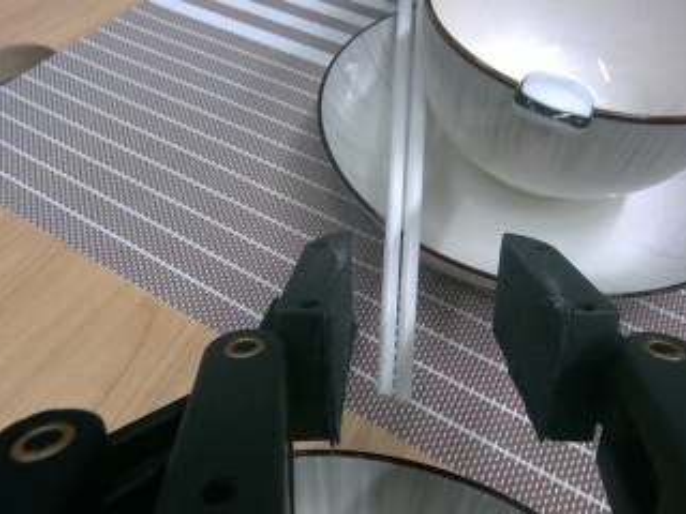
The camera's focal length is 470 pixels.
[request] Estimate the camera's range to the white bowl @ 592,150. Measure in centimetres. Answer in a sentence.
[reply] The z-distance from the camera to the white bowl @ 592,150 is 12.7 cm.
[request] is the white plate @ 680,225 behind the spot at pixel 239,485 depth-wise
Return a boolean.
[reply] true
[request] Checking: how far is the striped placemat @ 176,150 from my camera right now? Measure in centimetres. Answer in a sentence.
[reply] Along the camera's viewing axis, the striped placemat @ 176,150 is 22.0 cm out.
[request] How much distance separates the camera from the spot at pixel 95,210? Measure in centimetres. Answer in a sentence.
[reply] From where the picture was taken, the spot at pixel 95,210 is about 20.2 cm away.
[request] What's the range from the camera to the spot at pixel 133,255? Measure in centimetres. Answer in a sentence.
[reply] From the lens, the spot at pixel 133,255 is about 18.8 cm away.
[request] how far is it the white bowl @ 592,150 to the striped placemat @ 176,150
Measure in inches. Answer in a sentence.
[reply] Between the white bowl @ 592,150 and the striped placemat @ 176,150, the distance is 6.9 in.
